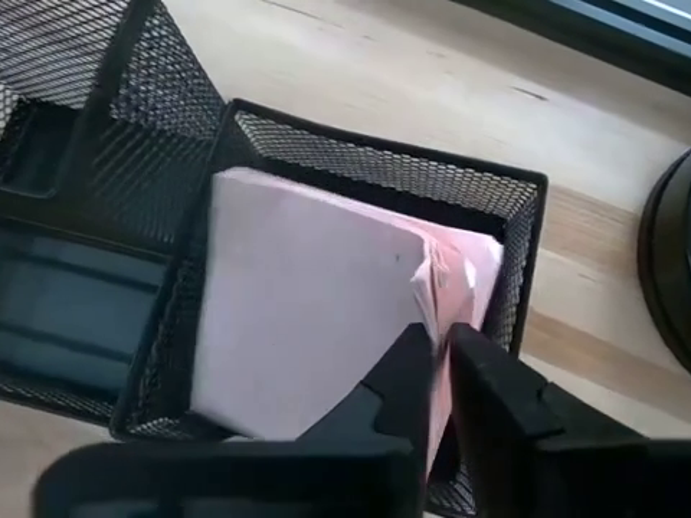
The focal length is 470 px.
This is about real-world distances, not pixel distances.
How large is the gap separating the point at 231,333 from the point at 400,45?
0.149m

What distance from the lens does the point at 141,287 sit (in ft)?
0.615

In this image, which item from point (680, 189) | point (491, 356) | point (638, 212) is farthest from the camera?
point (638, 212)

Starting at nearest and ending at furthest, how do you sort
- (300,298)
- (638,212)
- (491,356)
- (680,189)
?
(491,356)
(300,298)
(680,189)
(638,212)

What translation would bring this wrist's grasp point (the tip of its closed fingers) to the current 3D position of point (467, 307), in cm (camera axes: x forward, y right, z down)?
(0.3, 0.6, -0.7)

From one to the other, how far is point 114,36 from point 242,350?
78 millimetres

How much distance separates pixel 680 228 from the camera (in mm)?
159

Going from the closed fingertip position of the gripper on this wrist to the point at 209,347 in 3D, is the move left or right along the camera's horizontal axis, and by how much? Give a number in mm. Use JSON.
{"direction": "left", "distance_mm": 61}

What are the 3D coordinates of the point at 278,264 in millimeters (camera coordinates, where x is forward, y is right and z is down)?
(126, -17, 1)

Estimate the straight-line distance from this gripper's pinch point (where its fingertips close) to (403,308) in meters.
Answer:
0.013

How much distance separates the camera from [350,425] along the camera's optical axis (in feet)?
0.204

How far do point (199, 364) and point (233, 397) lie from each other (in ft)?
0.047

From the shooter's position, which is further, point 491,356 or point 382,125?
point 382,125

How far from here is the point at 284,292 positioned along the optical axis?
0.125 m

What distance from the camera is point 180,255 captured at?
5.38 inches

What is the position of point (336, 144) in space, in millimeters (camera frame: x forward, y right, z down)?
(153, -3, -37)

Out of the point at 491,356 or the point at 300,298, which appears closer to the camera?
the point at 491,356

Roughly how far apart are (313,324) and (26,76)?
15.7 centimetres

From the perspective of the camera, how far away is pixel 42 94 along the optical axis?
0.200 metres

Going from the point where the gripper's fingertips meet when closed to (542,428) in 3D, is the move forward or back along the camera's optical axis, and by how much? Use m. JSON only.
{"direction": "back", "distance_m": 0.049}

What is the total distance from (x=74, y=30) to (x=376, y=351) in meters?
0.140

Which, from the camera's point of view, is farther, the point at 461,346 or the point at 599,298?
the point at 599,298

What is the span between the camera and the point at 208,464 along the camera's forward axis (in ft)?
0.119

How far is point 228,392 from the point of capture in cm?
13.2

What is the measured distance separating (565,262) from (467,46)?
0.106 m

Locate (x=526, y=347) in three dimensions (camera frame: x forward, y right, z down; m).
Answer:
(0.177, 0.071, 0.035)

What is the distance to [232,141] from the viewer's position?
15.4 cm
